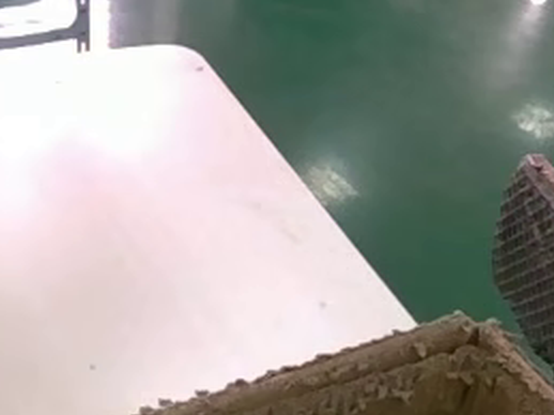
Need the farther of point (341, 381) and point (140, 82) from the camera. Reply in plain English. -> Between point (341, 381) and point (140, 82), the object deeper in the scene is point (140, 82).
Quick one: depth of point (334, 127)? Reply in plain English. -> The camera sees point (334, 127) at a depth of 236.1 cm.
Work out how far point (234, 43) is from the camera's viewpoint. Reply in plain English. -> The distance between the lens and point (234, 43) is 265.2 cm.
Who's farther from the camera here, point (272, 411) or point (67, 155)? Reply in plain English. -> Between point (272, 411) and point (67, 155), the one lying at greater depth is point (67, 155).
Distance of point (456, 396) from the lens? Reply in plain English. -> The range from the camera to point (456, 396) is 49.5 cm.
Measure the straight-line distance from point (341, 381) to point (140, 82). Reply in plain English. -> Measured point to point, point (341, 381) and point (140, 82) are 69.5 cm apart.
